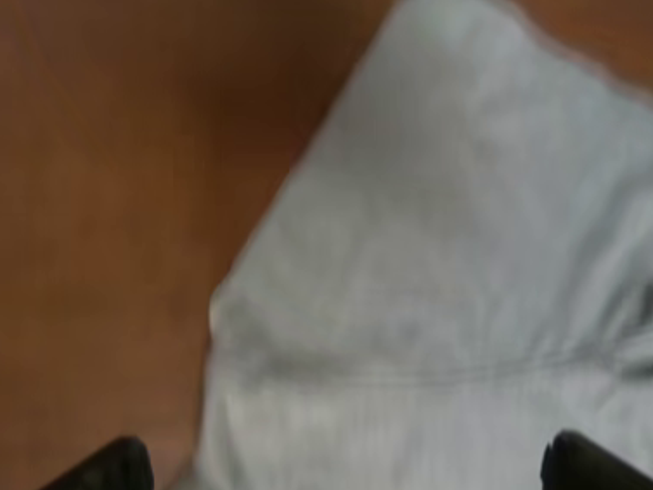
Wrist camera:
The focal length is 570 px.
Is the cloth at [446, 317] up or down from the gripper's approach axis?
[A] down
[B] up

A

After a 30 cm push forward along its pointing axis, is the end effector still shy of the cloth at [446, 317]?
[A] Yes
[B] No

B

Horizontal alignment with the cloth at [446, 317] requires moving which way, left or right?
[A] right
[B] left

A

